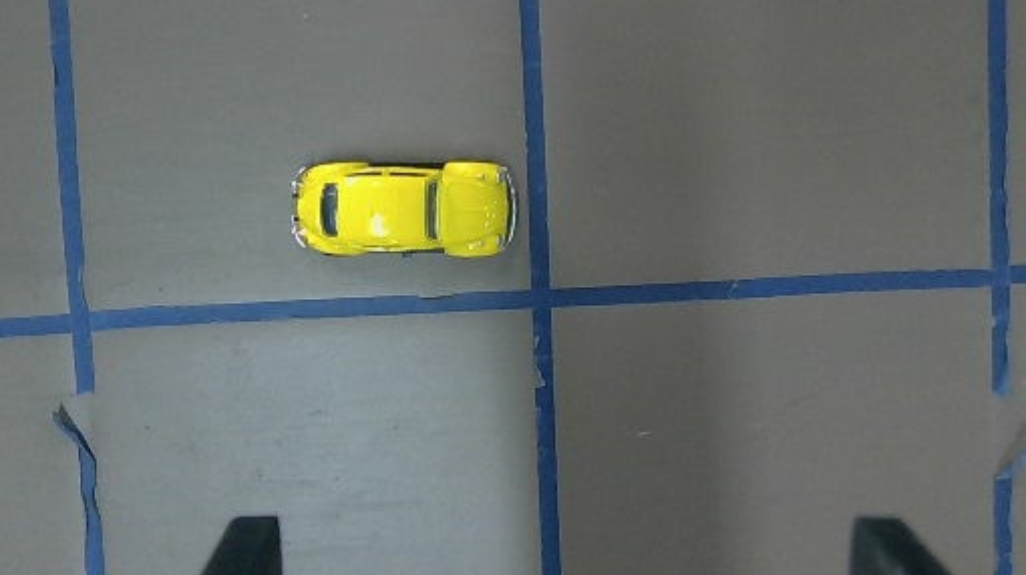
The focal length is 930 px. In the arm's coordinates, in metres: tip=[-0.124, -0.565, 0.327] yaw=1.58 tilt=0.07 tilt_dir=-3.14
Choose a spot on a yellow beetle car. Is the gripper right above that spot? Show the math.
Yellow beetle car: at (353, 206)
Where the gripper would land: (510, 292)
Offset right in the image ≈ -0.080 m
Offset up in the image ≈ 0.048 m
Image right, in the arm's axes = (cos(yaw), sin(yaw)) = (cos(1.58), sin(1.58)) = (-0.009, 1.000)
Image up, in the arm's axes = (-sin(yaw), cos(yaw)) = (-1.000, -0.009)
Move = offset right · image right + offset up · image up = -0.080 · (-0.009, 1.000) + 0.048 · (-1.000, -0.009) = (-0.047, -0.080) m
Goal = tip + move = (-0.124, -0.565) + (-0.047, -0.080) = (-0.171, -0.645) m
Length of the move = √((-0.047)² + (-0.080)²) = 0.093 m
Lined up (within 0.02 m)? 0.093 ≥ 0.02, so no
